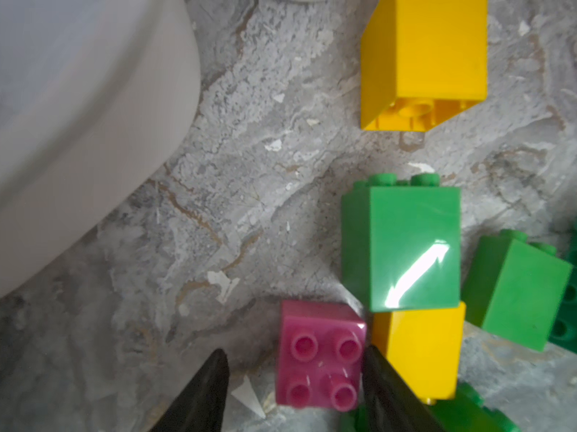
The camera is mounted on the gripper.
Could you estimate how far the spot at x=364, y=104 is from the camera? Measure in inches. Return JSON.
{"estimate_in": 4.1}

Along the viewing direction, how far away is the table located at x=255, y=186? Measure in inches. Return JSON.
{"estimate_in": 4.2}

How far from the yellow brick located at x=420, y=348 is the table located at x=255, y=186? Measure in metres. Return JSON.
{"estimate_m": 0.092}

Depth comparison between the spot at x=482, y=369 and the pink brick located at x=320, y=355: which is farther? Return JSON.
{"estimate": "spot at x=482, y=369"}

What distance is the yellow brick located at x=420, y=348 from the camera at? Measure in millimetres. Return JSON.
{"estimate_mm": 95}

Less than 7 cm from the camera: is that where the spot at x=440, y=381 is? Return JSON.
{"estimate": false}

